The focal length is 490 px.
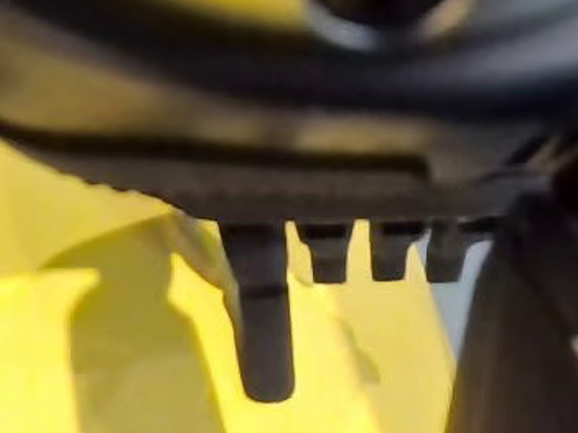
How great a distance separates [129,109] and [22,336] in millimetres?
72

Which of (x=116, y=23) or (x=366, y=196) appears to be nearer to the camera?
(x=116, y=23)

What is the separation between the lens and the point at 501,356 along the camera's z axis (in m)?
0.06

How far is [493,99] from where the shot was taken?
0.162 ft

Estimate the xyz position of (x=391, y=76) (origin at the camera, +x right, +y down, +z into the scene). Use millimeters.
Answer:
(10, -13, 50)

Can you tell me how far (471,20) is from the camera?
47 mm

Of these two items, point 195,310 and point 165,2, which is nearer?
point 165,2

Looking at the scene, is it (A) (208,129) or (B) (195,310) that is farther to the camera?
(B) (195,310)

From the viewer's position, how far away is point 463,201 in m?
0.07

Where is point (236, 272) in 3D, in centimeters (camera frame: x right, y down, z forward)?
(-1.0, 1.1, 9.9)

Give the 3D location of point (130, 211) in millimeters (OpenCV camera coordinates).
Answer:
(-40, 0, 136)

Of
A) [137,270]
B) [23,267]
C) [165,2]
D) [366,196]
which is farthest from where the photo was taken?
[137,270]

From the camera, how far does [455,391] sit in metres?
0.07

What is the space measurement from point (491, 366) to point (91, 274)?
0.309 ft

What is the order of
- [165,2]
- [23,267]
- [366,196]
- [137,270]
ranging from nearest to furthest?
[165,2]
[366,196]
[23,267]
[137,270]

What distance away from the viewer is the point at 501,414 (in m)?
0.06

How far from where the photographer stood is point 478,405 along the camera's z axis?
0.06 meters

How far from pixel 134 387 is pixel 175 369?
0.01 m

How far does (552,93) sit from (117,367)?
10.5 centimetres

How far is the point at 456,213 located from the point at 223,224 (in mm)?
41

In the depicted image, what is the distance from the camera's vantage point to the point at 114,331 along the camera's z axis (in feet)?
0.39

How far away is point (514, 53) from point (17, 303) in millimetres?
100

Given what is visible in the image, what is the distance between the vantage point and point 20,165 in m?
0.11
